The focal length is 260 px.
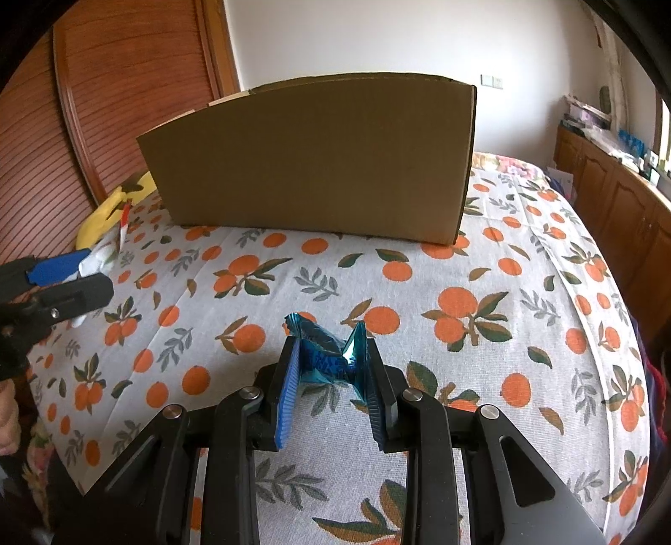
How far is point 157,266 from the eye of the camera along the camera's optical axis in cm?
21.6

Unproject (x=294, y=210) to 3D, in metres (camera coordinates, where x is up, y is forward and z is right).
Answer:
(0.051, 0.209, -0.034)

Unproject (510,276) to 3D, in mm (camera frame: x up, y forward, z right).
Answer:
(-3, 161, 131)

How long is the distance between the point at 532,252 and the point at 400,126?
153 millimetres

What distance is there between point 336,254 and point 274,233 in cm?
6.6

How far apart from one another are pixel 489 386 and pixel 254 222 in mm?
225

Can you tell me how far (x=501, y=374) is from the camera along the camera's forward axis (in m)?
0.113

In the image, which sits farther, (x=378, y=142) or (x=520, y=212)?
(x=520, y=212)

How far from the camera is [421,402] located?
0.073m

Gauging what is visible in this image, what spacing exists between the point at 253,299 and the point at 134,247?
0.712ft

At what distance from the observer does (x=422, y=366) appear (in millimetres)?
126

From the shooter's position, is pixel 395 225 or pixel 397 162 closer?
pixel 397 162

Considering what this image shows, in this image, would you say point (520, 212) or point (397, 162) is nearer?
point (397, 162)

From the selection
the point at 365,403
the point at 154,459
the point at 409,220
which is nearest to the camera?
the point at 154,459

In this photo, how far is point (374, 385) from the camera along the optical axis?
0.278 ft

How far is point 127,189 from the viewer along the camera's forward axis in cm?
51.0

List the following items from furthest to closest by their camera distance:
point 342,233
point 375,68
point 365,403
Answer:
1. point 375,68
2. point 342,233
3. point 365,403

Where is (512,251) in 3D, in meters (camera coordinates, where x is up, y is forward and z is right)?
(0.018, 0.180, 0.148)

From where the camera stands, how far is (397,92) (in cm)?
12.2

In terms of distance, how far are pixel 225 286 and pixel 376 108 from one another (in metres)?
0.163

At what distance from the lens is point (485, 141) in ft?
5.005

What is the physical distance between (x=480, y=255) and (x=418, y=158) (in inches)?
3.56

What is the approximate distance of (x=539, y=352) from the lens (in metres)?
0.116
